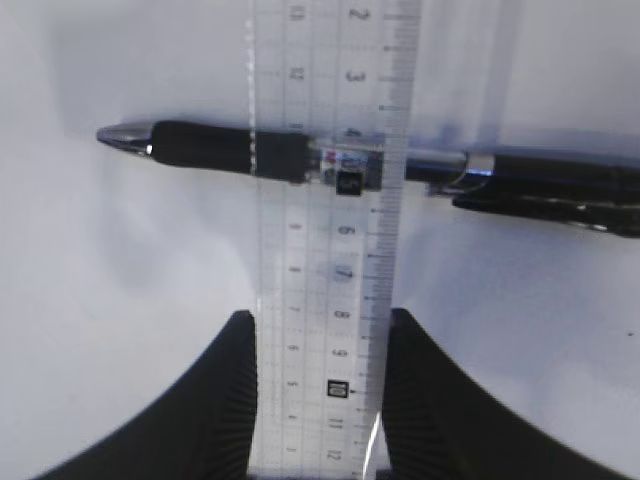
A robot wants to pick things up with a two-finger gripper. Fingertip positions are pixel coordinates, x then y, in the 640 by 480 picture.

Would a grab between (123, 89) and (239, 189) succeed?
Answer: No

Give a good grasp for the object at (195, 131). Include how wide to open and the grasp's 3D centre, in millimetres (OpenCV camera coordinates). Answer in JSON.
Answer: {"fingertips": [[182, 74], [182, 201]], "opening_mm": 33, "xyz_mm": [-36, -21, 127]}

